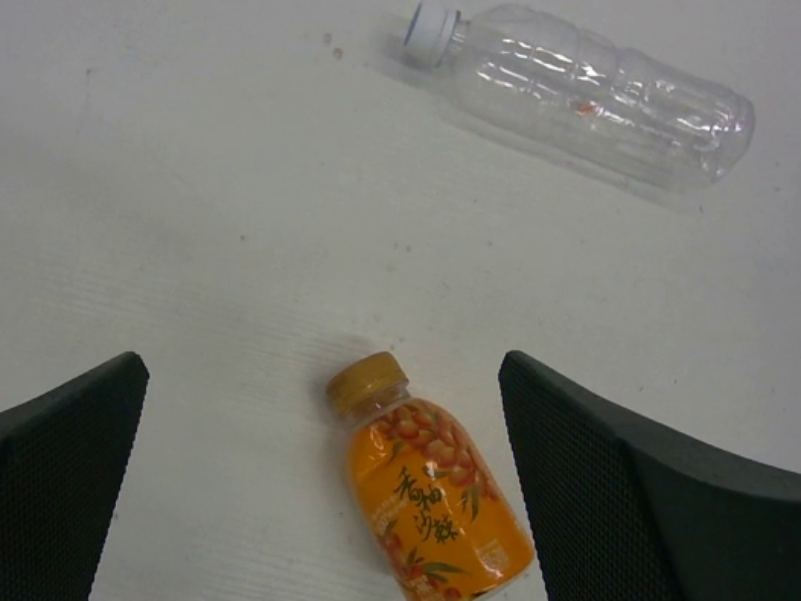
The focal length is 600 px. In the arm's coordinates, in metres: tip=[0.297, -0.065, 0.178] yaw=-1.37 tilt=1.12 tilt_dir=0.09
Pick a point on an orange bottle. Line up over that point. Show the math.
Orange bottle: pixel (448, 531)
Going straight down, the gripper lands at: (255, 431)
Gap right in the picture ~ 0.077 m
Gap up in the picture ~ -0.044 m
Picture right, in the arm's axes = (cos(yaw), sin(yaw)) = (cos(-1.37), sin(-1.37)) = (0.199, -0.980)
Picture up, in the arm's axes = (-sin(yaw), cos(yaw)) = (0.980, 0.199)
Move = gap right * picture right + gap up * picture up = 0.077 * (0.199, -0.980) + (-0.044) * (0.980, 0.199) = (-0.028, -0.084) m
New position = tip + move = (0.297, -0.065) + (-0.028, -0.084) = (0.269, -0.149) m
Length of the move = sqrt((-0.028)**2 + (-0.084)**2) = 0.089 m
Lined up to begin with (within 0.02 m)? 0.089 >= 0.02, so no
